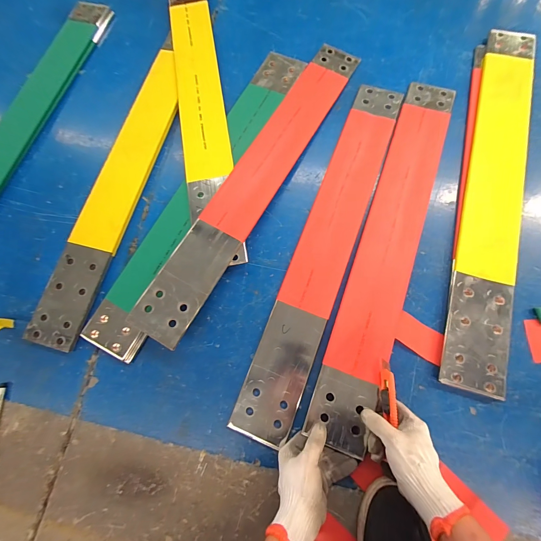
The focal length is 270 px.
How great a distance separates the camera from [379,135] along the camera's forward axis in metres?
0.58

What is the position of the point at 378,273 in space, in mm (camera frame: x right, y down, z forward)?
(193, 5, 490)

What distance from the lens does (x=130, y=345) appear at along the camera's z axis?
18.88 inches

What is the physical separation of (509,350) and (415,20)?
77.7 cm

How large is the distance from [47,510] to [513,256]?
88.2cm

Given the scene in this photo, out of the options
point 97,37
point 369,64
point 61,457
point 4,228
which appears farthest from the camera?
point 97,37

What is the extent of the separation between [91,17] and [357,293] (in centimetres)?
97.6

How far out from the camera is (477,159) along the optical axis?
0.54 metres

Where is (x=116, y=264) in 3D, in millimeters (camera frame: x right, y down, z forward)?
(-303, -12, 540)

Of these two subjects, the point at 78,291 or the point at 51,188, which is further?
the point at 51,188

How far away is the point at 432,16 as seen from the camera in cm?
67.3

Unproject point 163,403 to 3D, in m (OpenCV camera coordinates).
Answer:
(-0.183, 0.228, 0.470)

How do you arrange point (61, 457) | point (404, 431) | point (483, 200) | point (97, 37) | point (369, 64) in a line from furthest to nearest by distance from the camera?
point (97, 37), point (369, 64), point (483, 200), point (61, 457), point (404, 431)

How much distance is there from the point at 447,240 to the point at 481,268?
0.241ft

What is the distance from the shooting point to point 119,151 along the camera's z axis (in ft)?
1.99

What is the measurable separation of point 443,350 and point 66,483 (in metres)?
0.65

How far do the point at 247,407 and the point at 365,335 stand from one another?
22.9 cm

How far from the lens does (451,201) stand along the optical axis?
0.54 meters

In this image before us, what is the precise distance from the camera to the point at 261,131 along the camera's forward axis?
23.18 inches

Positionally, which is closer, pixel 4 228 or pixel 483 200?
pixel 483 200

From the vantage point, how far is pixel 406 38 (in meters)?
0.66

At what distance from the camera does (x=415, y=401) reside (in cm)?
44.7

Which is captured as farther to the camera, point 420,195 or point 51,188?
point 51,188
